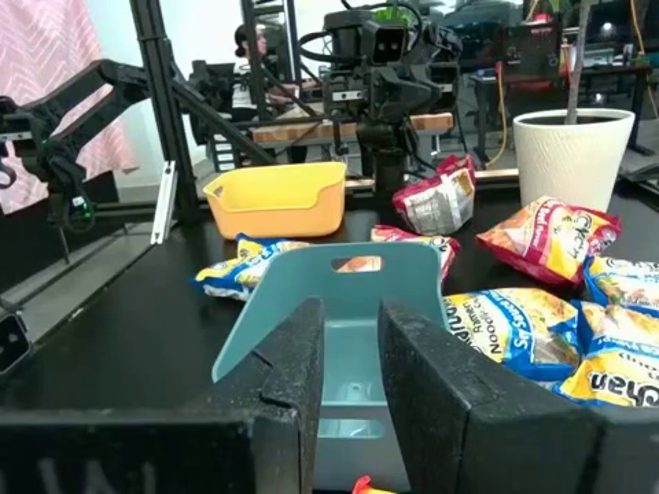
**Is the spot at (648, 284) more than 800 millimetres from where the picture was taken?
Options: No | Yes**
No

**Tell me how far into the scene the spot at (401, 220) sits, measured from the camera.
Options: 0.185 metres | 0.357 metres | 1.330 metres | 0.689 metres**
0.689 metres

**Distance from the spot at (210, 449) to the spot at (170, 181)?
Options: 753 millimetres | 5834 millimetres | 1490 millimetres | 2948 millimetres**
753 millimetres

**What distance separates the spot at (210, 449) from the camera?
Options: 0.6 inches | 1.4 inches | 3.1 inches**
1.4 inches

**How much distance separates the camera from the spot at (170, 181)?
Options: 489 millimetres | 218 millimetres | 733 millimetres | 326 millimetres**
733 millimetres

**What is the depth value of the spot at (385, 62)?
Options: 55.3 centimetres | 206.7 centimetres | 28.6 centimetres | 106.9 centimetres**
55.3 centimetres

